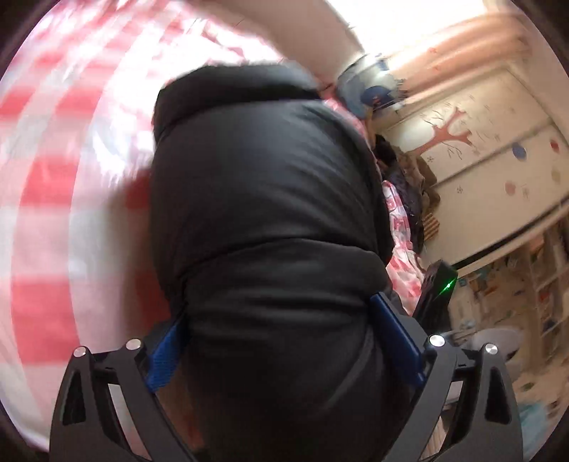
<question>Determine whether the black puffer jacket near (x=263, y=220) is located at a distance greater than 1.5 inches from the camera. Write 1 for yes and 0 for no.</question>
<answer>1</answer>
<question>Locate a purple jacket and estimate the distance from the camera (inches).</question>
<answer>I can't see the purple jacket here.</answer>
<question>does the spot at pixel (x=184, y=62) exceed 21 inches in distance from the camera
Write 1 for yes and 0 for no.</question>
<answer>0</answer>
